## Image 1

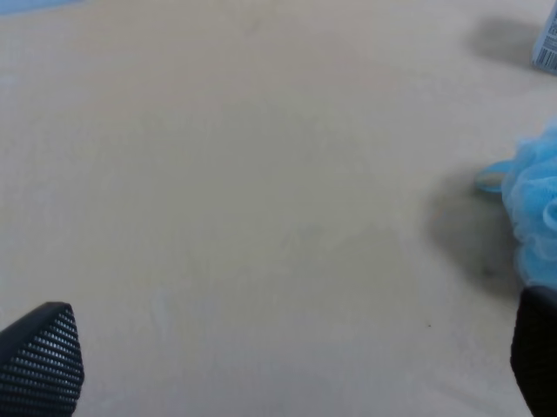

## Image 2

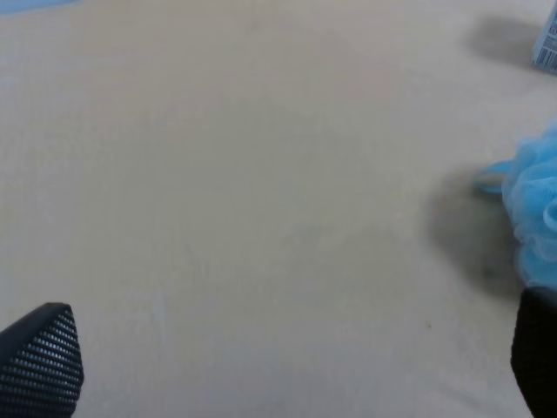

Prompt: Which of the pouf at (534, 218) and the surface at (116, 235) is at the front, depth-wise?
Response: pouf at (534, 218)

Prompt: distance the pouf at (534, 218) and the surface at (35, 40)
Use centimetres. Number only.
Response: 51.5

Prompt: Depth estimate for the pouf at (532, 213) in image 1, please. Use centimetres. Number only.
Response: 36.0

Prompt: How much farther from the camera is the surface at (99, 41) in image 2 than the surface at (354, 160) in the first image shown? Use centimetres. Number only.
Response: 10.5

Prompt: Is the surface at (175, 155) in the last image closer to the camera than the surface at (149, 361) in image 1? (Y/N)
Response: N

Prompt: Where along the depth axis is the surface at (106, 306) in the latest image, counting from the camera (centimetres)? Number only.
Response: 39.1

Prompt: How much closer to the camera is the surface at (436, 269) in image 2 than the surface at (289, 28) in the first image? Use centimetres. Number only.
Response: 16.6

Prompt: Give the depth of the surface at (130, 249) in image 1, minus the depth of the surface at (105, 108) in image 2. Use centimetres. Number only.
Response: -8.9

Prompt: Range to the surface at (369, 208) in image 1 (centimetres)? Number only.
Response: 43.1

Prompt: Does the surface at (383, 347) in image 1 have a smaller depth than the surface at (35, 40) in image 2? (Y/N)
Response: Y

